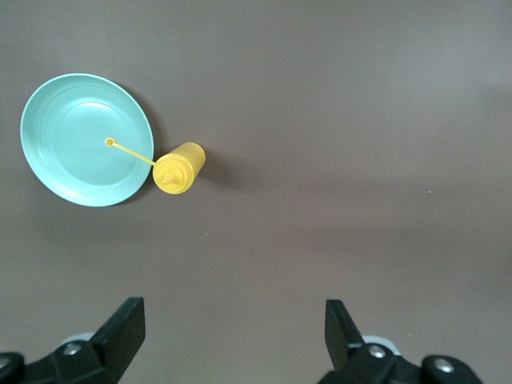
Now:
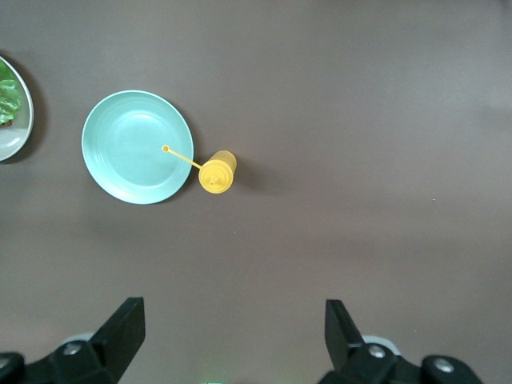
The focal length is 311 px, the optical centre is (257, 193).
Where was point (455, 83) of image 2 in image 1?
[452, 58]
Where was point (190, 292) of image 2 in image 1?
[160, 302]
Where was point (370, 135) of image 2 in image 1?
[357, 121]
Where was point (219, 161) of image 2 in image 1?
[177, 155]
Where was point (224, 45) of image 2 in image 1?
[184, 17]
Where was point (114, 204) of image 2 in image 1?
[66, 207]
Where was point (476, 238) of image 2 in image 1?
[475, 232]
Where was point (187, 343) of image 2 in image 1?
[160, 357]
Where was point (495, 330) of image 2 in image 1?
[495, 331]
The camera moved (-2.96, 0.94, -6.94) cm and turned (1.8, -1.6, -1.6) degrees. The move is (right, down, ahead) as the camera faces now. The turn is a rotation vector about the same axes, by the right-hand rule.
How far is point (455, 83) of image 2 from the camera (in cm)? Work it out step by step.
Match in image 1: (452, 58)
Lens distortion: small
With the camera's turn undone = (452, 58) rotated by (-1.8, 1.6, 1.6) degrees = (465, 73)
Disparity in x = 465 − 455 = 10 px
Pixels from centre = 465 − 257 = 208 px
Depth = (focal length × move right − pixels from centre × move ahead) ÷ disparity = (311 × (-2.96) − 208 × (-6.94)) ÷ 10 = (-920.56 − (-1443.52)) ÷ 10 = 522.96 ÷ 10 = 52.3 cm
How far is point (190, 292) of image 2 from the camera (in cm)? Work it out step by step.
Match in image 1: (160, 302)
Lens distortion: small
With the camera's turn undone = (160, 302) rotated by (-1.8, 1.6, 1.6) degrees = (165, 309)
Disparity in x = 165 − 190 = -25 px
Pixels from centre = 165 − 257 = -92 px
Depth = (focal length × move right − pixels from centre × move ahead) ÷ disparity = (311 × (-2.96) − (-92) × (-6.94)) ÷ (-25) = (-920.56 − 638.48) ÷ (-25) = -1559.04 ÷ (-25) = 62.4 cm
